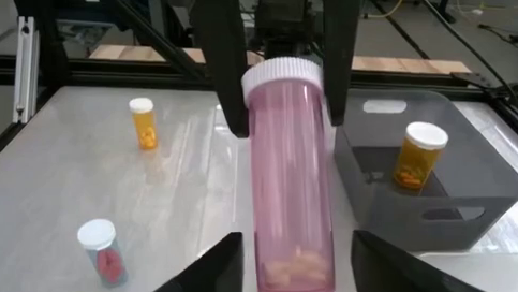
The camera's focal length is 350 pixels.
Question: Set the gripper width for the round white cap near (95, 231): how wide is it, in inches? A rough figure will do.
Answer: 1 in

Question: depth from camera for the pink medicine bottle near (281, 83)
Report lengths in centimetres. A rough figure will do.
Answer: 9 cm

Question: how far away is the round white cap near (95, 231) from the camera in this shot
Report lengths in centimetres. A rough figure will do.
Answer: 27 cm

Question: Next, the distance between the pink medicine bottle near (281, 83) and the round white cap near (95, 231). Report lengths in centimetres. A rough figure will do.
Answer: 23 cm

